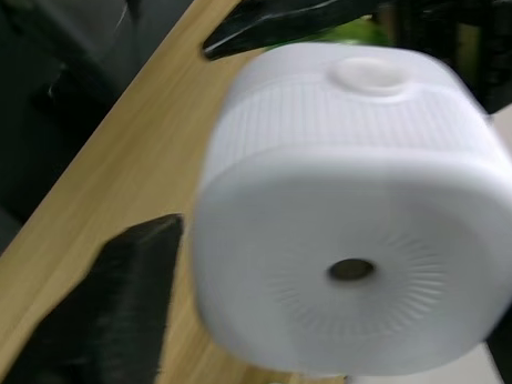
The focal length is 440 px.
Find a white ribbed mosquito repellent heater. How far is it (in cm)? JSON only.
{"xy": [368, 233], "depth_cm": 6.7}
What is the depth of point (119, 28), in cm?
42.5
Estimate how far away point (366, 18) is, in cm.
11.6
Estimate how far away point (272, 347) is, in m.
0.09
